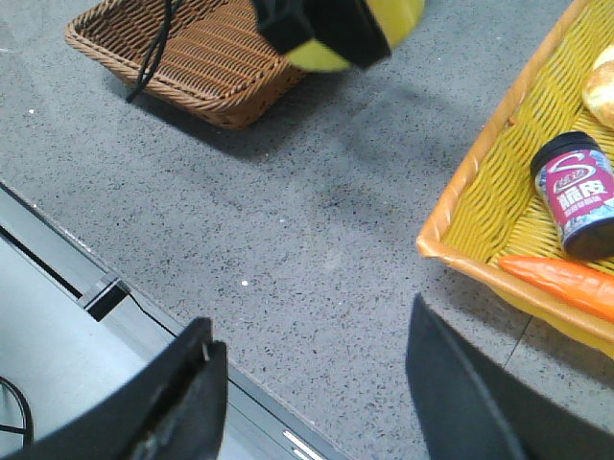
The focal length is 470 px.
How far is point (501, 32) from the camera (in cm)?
51.9
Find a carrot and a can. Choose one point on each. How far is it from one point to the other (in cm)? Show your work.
Carrot: at (578, 285), depth ≈ 28.6 cm
Can: at (572, 174), depth ≈ 31.8 cm
Gap in the image plane ≈ 7.1 cm
Depth gap = 31.8 − 28.6 = 3.2 cm
Total distance = √(gap in the image plane² + depth gap²) = √(7.1² + 3.2²) = 7.8 cm
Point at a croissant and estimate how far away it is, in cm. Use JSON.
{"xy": [598, 95], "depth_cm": 38.4}
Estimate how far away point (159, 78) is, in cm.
41.3
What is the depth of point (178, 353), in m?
0.09
